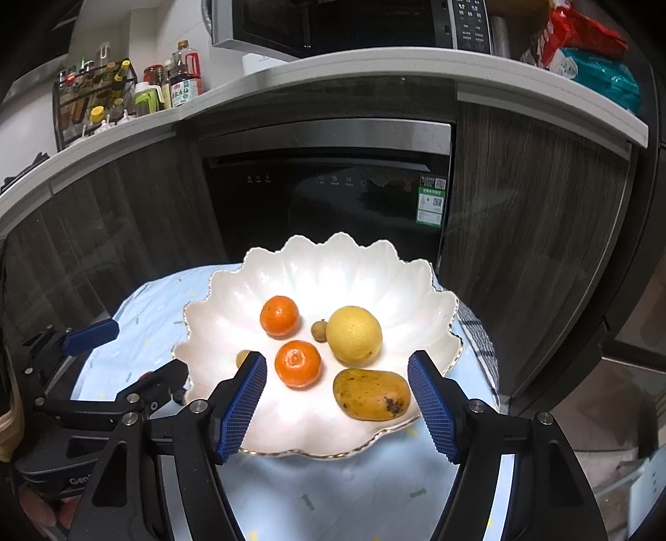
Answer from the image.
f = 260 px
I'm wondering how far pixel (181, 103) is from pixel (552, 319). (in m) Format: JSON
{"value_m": 1.052}

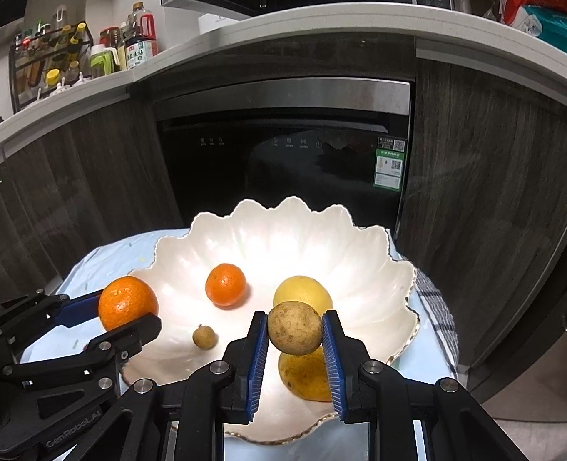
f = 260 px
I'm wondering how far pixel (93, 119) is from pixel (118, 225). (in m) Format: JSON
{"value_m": 0.290}

